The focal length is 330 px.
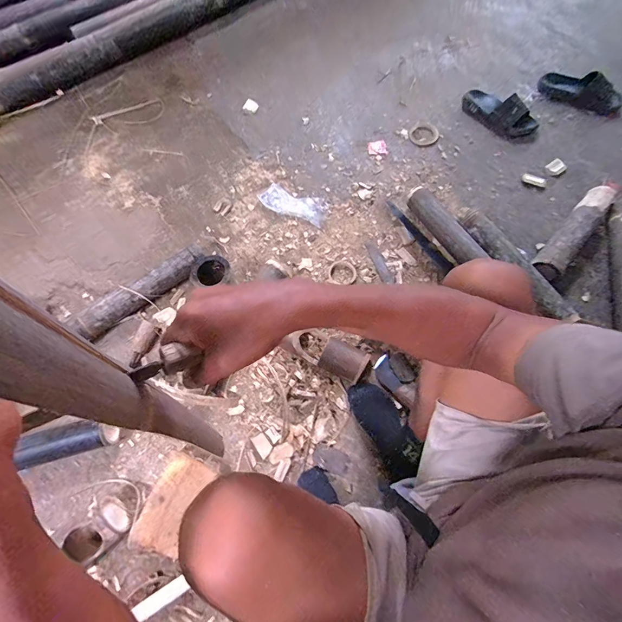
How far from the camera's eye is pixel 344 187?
1002 millimetres

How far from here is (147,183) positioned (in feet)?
3.38

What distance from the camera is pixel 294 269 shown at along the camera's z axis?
907 mm

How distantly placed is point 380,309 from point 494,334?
0.11 meters

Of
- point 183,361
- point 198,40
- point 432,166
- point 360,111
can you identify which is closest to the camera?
point 183,361

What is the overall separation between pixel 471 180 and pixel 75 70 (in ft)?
4.70

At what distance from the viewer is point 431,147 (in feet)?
3.37

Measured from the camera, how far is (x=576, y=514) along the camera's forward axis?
0.20 meters

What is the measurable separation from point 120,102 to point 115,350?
3.072 ft

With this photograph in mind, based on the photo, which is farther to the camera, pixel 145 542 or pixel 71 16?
pixel 71 16

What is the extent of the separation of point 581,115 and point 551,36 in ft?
0.96

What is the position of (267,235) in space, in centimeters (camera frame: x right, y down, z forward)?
(-12.7, -21.9, 95.4)

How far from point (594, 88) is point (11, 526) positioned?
61.66 inches

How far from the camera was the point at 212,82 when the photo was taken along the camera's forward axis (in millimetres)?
1209

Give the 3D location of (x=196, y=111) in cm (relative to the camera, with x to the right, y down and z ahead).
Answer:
(-40.5, -70.4, 115.7)

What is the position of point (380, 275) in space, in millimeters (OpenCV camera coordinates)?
(190, -97, 892)

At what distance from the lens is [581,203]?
0.87 metres

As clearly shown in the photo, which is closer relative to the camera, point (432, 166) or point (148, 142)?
point (432, 166)

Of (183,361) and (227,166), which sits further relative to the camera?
(227,166)

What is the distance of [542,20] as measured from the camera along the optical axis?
3.628 feet

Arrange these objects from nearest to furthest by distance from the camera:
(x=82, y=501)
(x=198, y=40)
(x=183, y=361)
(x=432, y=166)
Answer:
(x=183, y=361) < (x=82, y=501) < (x=432, y=166) < (x=198, y=40)

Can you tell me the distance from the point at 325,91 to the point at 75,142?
2.913ft

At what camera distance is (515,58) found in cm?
111.5
